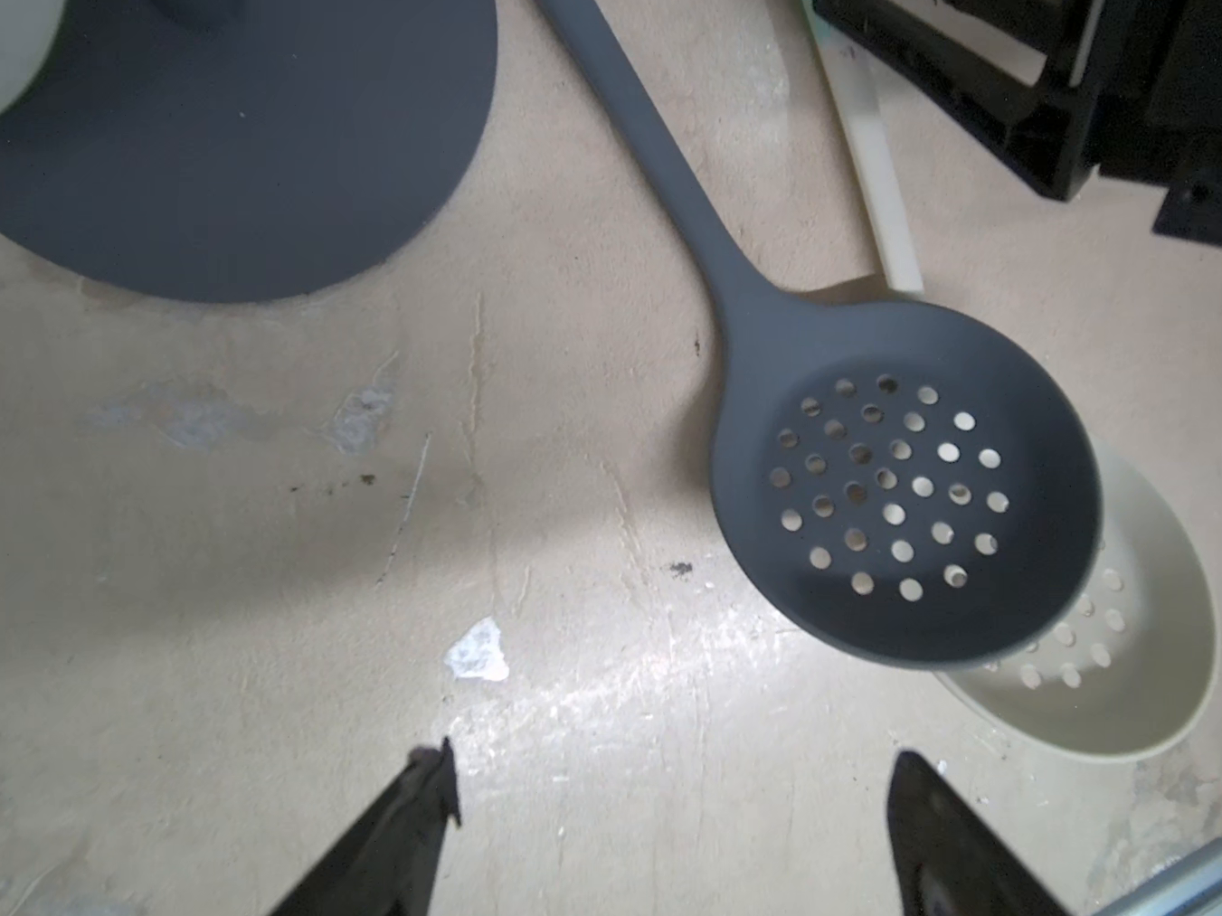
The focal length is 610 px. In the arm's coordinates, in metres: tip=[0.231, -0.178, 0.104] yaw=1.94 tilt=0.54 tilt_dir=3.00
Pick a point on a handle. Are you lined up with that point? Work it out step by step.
Handle: pixel (739, 281)
Going straight down, the gripper lands at: (587, 614)
Gap right in the picture ≈ 0.044 m
Gap up in the picture ≈ 0.092 m
Picture right, in the arm's axes = (cos(yaw), sin(yaw)) = (cos(1.94), sin(1.94)) = (-0.361, 0.933)
Picture up, in the arm's axes = (-sin(yaw), cos(yaw)) = (-0.933, -0.361)
Move = gap right * picture right + gap up * picture up = 0.044 * (-0.361, 0.933) + 0.092 * (-0.933, -0.361) = (-0.102, 0.008) m
Target = tip + move = (0.231, -0.178) + (-0.102, 0.008) = (0.129, -0.170) m
Length of the move = sqrt((-0.102)^2 + 0.008^2) = 0.102 m
Lined up (within 0.02 m)? 0.102 >= 0.02, so no
